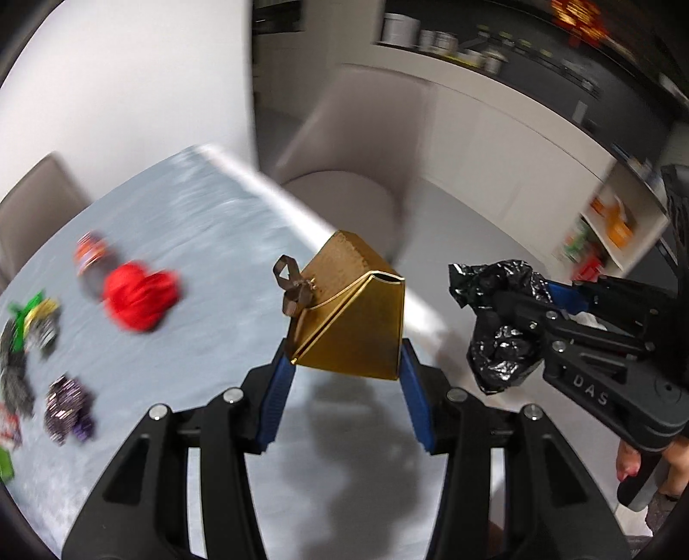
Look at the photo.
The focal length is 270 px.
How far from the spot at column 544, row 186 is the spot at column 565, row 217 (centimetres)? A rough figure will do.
24
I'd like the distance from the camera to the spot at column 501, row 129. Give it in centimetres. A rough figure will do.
119
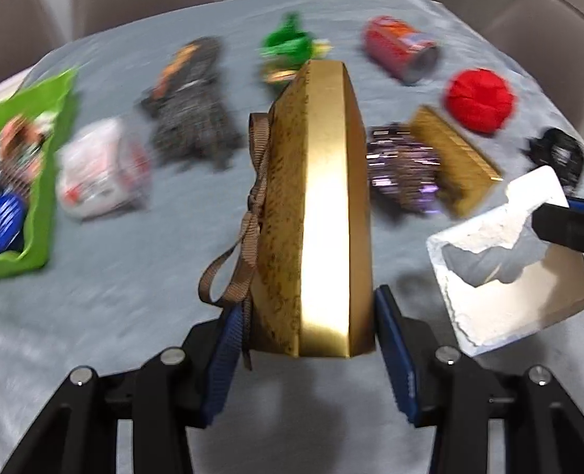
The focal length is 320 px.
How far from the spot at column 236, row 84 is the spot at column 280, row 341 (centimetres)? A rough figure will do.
31
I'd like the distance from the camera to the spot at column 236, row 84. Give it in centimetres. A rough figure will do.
32
